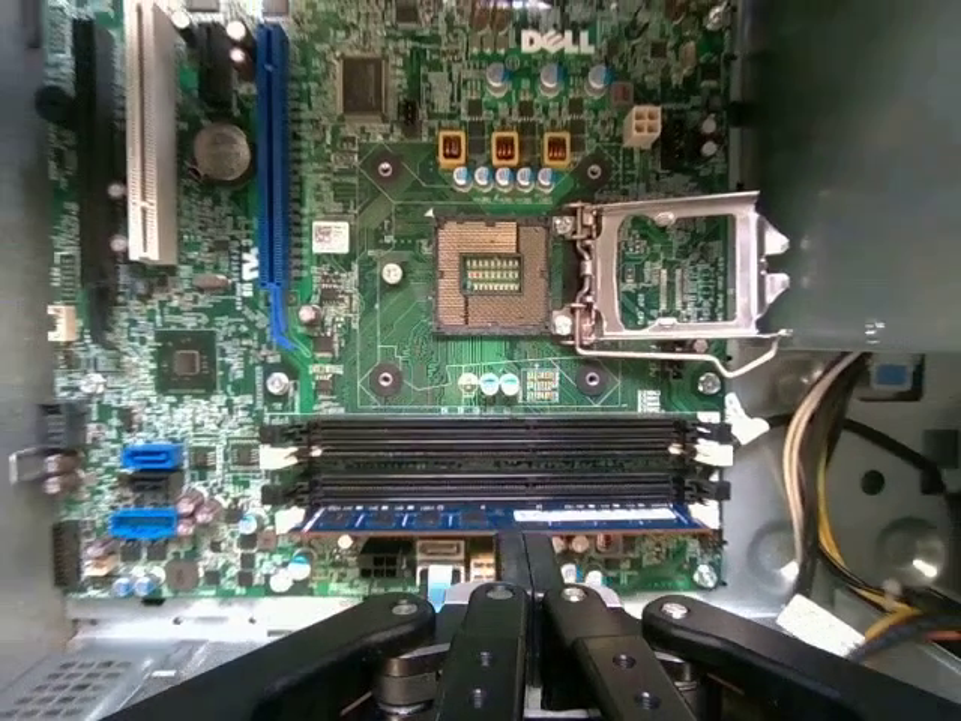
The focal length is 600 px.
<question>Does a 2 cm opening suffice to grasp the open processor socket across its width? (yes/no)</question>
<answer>no</answer>
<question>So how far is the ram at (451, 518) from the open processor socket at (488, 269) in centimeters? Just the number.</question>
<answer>8.8</answer>
